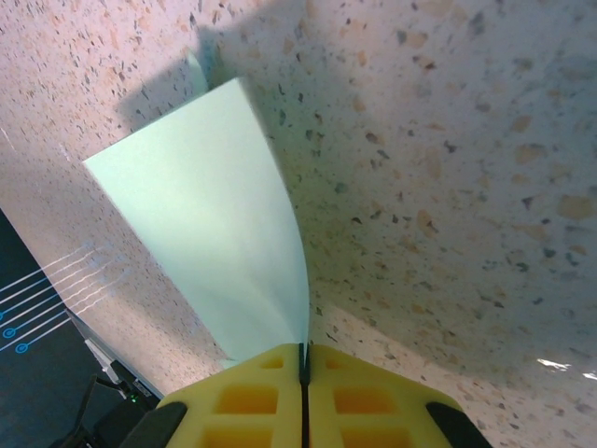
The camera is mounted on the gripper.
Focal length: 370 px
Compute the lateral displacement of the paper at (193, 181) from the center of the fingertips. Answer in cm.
left: 3.2 centimetres
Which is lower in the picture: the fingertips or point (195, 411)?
point (195, 411)
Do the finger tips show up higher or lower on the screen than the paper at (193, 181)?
lower
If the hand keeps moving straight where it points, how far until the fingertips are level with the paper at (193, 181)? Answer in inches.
1.2 inches
